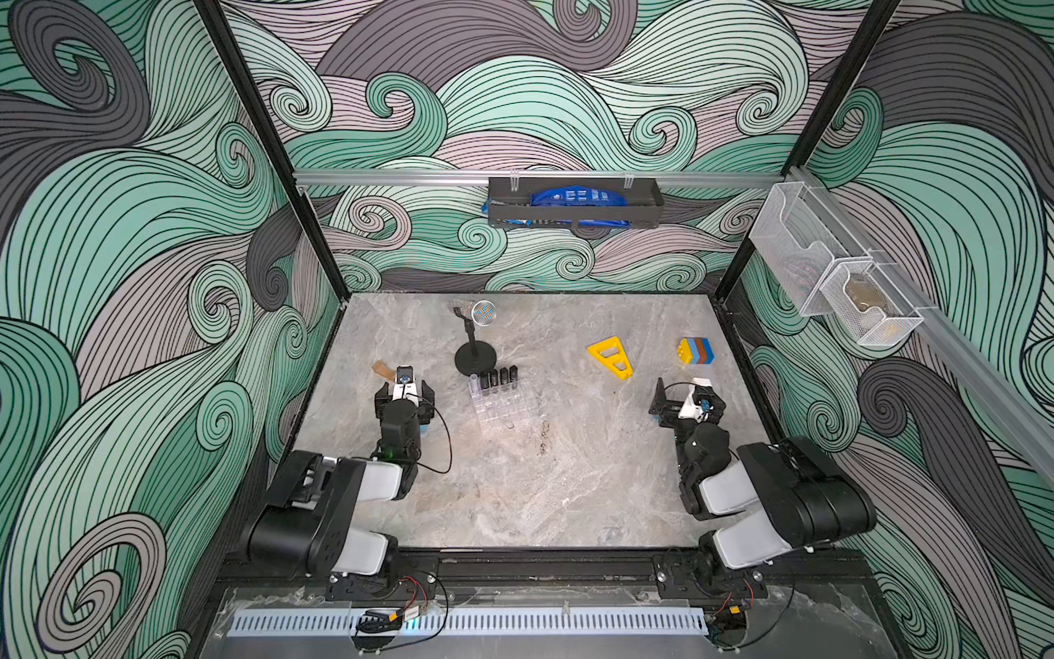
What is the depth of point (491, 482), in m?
0.861
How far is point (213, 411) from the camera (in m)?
0.741
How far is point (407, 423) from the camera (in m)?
0.697
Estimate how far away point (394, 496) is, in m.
0.651
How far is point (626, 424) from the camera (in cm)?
95.9
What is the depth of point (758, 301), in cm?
110.9
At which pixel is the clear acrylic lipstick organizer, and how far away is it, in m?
(494, 406), 0.956 m
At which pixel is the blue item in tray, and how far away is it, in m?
(575, 195), 0.945 m
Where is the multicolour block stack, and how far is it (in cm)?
(690, 351), 107.1 cm
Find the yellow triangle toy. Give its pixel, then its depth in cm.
(612, 361), 105.7 cm
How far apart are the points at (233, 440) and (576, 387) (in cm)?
75.7
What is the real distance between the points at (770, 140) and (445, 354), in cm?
94.5
